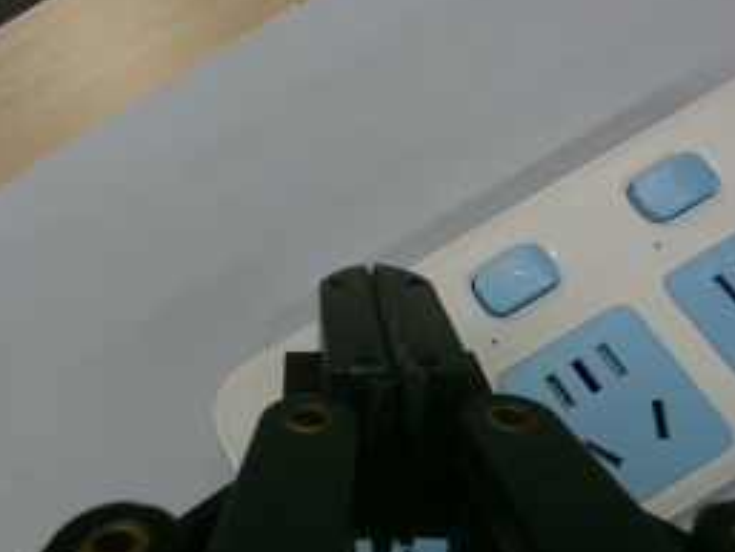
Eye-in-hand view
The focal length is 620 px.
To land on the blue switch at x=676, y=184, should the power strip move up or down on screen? Up.
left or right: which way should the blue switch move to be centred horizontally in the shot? Left.
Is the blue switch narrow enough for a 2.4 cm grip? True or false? True.
